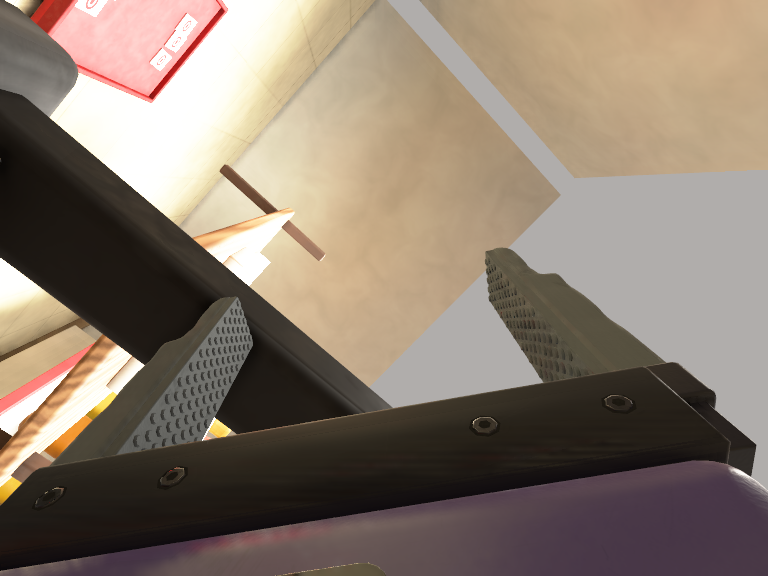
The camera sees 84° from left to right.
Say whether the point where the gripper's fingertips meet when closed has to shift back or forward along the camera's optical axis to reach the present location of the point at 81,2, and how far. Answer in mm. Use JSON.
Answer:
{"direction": "forward", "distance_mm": 1006}

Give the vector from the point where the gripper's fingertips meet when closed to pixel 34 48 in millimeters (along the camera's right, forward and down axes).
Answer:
(-148, 5, -112)

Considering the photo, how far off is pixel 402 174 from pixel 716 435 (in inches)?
166.12

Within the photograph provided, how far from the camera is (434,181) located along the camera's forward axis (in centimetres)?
416.2

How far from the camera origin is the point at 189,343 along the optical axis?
0.470ft

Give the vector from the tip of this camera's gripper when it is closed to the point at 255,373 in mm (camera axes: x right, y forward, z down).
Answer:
(-51, 10, 34)

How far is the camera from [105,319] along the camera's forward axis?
18.5 cm

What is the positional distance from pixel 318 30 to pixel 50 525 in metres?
3.67

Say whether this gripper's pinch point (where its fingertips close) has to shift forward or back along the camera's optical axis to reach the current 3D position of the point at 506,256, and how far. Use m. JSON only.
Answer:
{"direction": "back", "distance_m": 0.020}

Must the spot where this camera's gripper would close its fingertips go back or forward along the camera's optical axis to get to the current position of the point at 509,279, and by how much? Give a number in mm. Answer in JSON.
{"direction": "back", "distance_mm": 38}

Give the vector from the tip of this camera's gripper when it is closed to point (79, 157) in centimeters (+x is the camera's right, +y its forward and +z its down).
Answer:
(-12.9, 0.7, -6.4)

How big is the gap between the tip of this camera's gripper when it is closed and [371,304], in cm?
421.6

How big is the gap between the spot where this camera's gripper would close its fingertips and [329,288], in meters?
4.18

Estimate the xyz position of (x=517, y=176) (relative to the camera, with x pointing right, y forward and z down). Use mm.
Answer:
(1314, 4210, -1097)

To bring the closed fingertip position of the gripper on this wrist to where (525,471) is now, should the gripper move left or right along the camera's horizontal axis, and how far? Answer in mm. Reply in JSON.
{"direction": "right", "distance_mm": 27}

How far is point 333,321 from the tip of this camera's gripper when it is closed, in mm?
4267

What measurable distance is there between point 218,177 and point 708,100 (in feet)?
11.95

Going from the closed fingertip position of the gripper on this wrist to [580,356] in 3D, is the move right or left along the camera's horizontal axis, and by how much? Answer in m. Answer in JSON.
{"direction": "right", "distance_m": 0.053}

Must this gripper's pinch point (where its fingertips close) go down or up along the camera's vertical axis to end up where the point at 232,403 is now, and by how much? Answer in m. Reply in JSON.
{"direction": "down", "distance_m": 0.049}

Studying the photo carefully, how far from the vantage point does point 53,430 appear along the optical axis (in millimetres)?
1105
